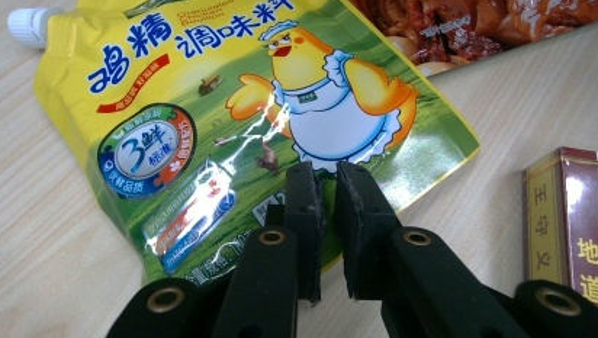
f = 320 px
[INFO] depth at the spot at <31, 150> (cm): 15.4
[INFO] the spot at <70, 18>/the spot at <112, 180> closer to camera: spot at <112, 180>
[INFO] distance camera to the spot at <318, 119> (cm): 12.1
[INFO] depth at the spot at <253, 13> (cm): 15.2
